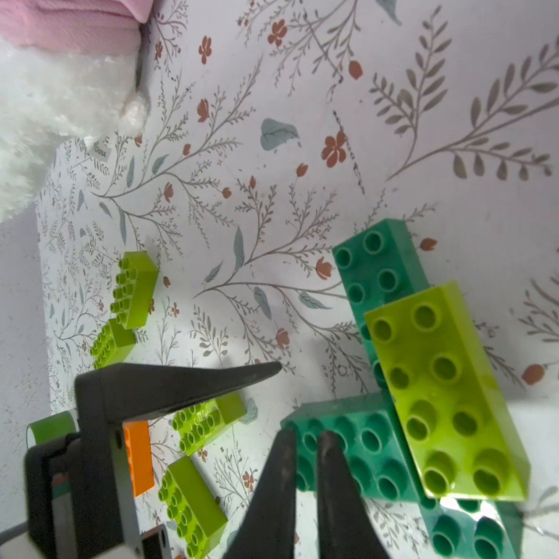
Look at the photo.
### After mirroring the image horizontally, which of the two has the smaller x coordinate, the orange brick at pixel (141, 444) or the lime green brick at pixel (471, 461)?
the lime green brick

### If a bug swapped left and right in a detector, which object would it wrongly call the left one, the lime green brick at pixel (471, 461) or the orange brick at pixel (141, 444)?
the lime green brick

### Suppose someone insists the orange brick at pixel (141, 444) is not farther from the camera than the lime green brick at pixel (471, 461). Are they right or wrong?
wrong

